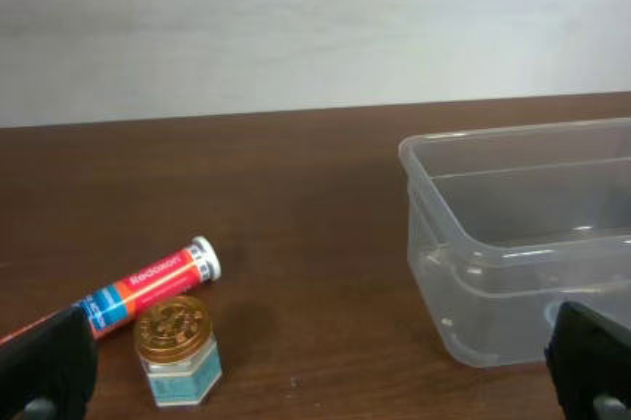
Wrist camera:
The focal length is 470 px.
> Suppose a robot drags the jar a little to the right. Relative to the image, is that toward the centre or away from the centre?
toward the centre
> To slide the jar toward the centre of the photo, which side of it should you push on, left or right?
left
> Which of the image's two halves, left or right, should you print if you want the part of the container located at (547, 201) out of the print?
left
